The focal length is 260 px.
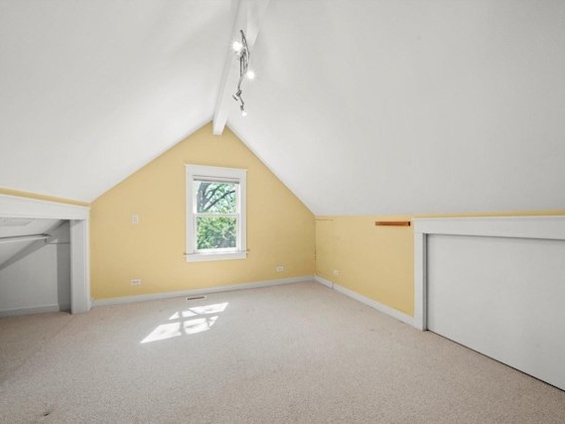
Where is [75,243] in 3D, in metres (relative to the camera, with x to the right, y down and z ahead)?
(-2.76, 0.43, 3.65)

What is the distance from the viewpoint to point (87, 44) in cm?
142

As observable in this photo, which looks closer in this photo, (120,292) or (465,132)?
(465,132)

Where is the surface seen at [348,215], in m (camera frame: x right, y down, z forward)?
(1.10, 0.07, 4.25)

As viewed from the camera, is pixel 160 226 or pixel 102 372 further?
pixel 160 226

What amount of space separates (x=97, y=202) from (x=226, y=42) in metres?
3.03

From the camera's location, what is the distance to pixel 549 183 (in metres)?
1.65

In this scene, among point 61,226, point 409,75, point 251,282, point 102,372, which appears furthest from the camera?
point 251,282

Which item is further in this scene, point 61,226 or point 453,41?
point 61,226

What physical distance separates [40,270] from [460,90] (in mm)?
5071

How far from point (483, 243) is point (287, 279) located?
11.1 ft

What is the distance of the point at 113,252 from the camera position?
13.1ft

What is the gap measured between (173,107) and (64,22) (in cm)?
183

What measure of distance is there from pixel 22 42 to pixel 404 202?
10.2 ft

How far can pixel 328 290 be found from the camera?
14.8ft

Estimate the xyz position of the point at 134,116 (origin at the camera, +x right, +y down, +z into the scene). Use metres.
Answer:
(-1.40, -0.91, 2.57)

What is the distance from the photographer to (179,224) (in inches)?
171

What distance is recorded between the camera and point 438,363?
214cm

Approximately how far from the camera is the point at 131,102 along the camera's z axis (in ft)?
7.59

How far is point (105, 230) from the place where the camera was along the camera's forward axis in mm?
3979

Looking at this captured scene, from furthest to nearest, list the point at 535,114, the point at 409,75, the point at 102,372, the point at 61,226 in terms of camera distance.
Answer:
the point at 61,226
the point at 102,372
the point at 409,75
the point at 535,114

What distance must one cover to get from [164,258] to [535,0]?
4.66 meters

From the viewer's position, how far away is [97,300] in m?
3.91
